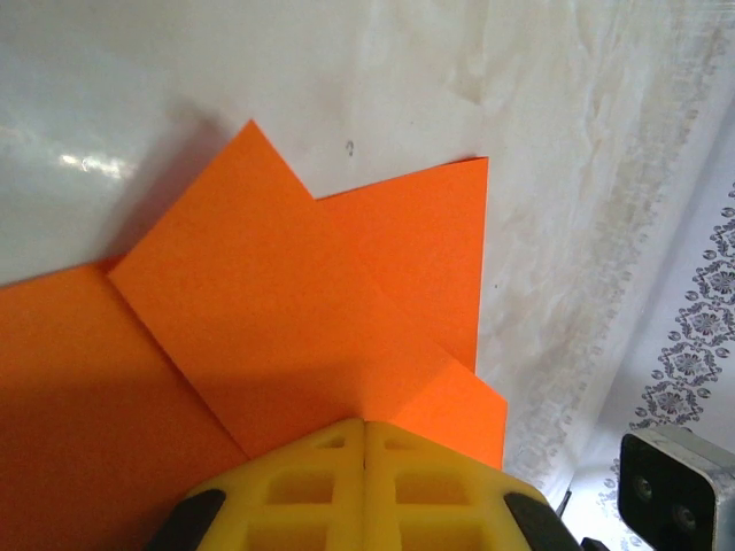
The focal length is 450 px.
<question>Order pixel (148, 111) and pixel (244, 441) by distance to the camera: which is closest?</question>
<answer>pixel (148, 111)</answer>
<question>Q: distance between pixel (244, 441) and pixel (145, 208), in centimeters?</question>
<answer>3.9 centimeters</answer>
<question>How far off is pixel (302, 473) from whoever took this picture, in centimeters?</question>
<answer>7.2 centimeters</answer>
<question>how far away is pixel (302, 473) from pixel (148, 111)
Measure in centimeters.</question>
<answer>5.6 centimeters</answer>
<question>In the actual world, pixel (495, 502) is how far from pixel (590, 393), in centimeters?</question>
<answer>43.0 centimeters</answer>
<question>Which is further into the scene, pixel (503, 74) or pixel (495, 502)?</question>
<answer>pixel (503, 74)</answer>
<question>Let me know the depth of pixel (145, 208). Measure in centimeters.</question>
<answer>4.6 centimeters</answer>
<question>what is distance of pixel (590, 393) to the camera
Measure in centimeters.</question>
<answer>43.2 centimeters</answer>
